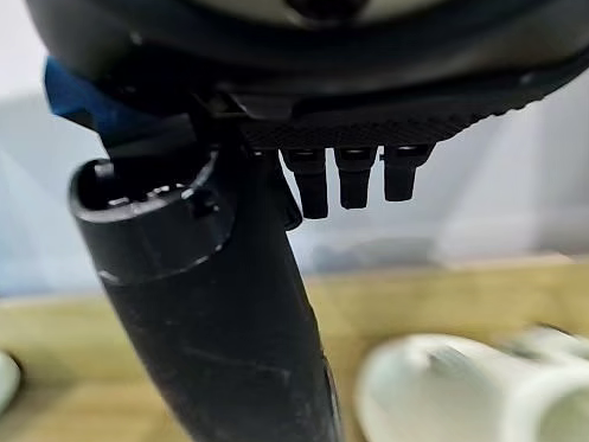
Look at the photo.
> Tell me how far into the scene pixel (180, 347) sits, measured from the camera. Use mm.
66 millimetres
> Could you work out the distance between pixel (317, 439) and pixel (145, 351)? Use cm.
4.3 centimetres
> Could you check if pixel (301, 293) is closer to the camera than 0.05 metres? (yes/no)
no
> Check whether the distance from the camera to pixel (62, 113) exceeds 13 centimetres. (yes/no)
no
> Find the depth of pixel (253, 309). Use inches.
2.6 inches
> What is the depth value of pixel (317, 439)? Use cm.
8.0 centimetres
